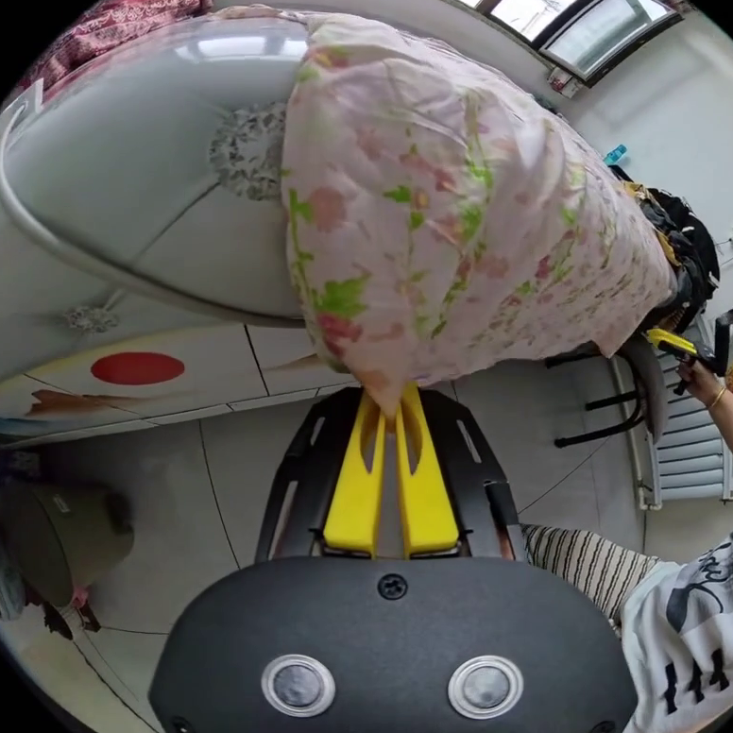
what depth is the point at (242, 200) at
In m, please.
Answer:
0.077
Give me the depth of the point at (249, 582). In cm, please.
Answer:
4.4
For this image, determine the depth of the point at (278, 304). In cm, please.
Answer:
14.3
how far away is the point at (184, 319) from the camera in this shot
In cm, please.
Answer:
13.7
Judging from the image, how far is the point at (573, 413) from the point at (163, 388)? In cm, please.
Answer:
161.3
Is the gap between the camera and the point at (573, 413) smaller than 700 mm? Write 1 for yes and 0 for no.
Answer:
0
